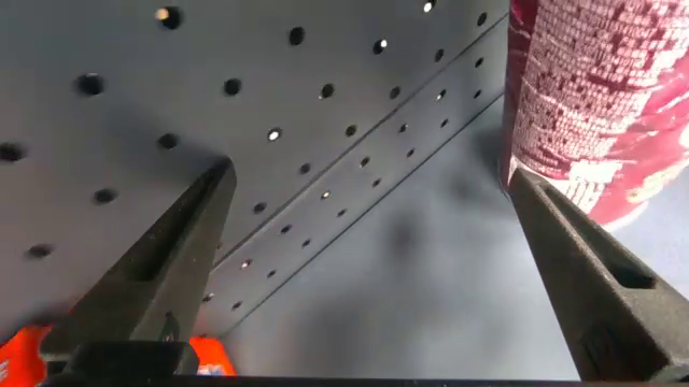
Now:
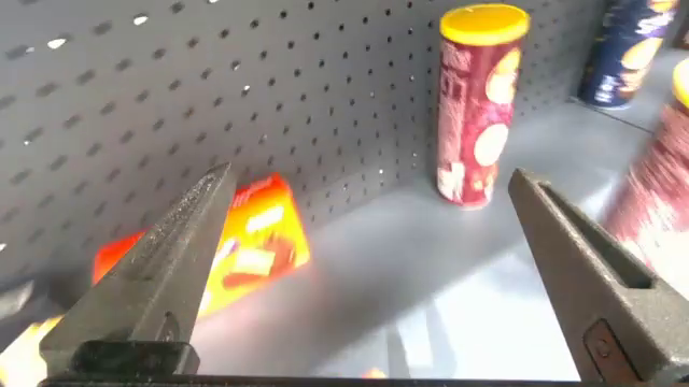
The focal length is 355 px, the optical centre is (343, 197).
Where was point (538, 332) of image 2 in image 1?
out of view
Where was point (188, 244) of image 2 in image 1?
on the gripper
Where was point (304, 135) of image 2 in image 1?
[40, 191]
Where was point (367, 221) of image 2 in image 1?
[366, 273]
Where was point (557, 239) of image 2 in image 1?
on the gripper
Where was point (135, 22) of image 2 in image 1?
out of view
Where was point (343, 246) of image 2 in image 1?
[322, 354]
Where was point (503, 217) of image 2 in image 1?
out of view
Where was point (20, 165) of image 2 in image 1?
out of view
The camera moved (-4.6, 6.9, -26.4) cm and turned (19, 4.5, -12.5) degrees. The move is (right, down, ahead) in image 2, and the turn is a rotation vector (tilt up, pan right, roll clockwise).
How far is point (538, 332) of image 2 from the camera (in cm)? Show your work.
In image 1: out of view, so can't triangulate
Depth: about 31.4 cm
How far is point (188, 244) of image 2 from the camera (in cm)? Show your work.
In image 1: it moves with the camera, so can't triangulate
Depth: about 8.8 cm
